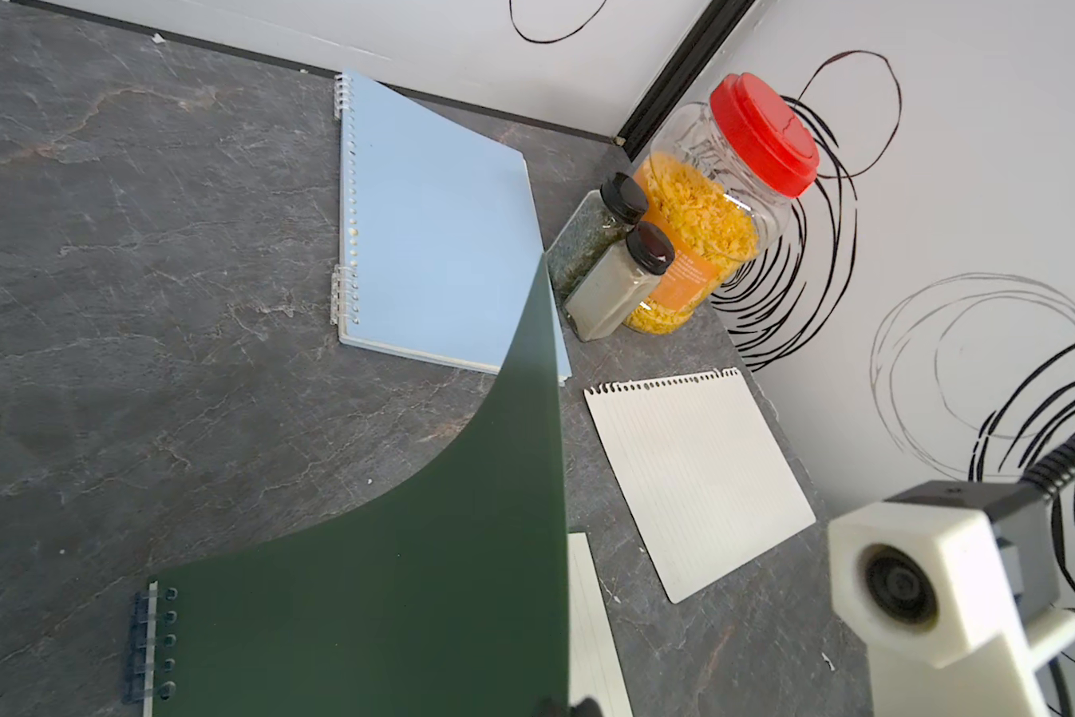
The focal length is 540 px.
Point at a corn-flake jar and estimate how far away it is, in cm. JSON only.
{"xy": [725, 172], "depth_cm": 43.5}
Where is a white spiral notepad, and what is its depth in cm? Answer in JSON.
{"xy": [704, 474], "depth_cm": 51.1}
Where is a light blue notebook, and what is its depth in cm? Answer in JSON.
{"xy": [438, 235], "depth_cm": 45.0}
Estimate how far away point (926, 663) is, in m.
0.128
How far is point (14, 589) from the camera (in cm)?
22.3
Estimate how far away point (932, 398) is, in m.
0.571
